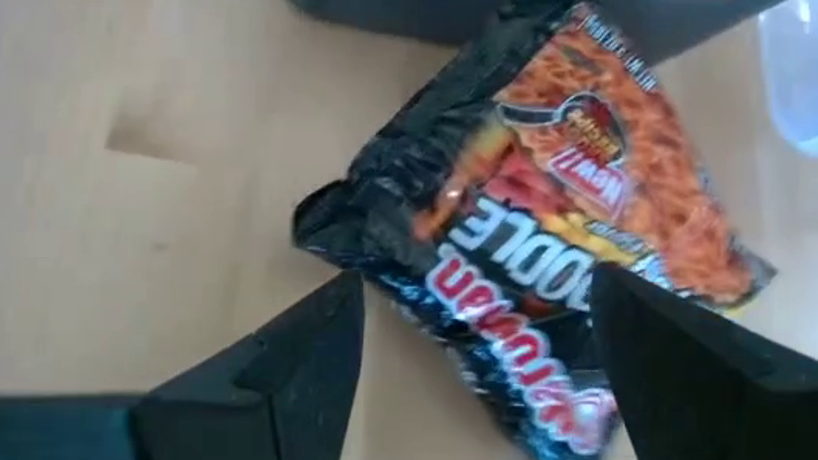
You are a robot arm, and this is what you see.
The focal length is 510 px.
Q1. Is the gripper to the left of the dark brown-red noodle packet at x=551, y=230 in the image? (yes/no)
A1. Yes

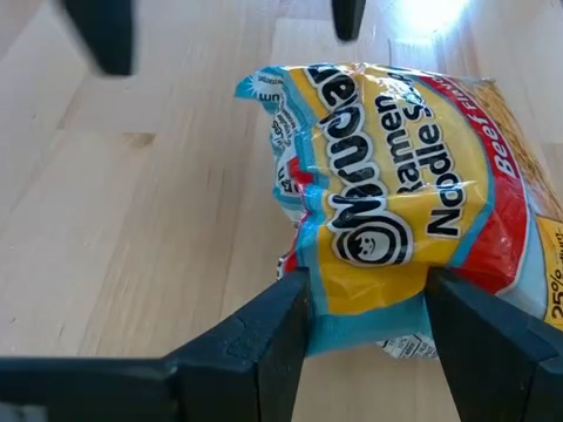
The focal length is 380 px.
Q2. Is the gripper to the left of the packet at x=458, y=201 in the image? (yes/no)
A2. Yes

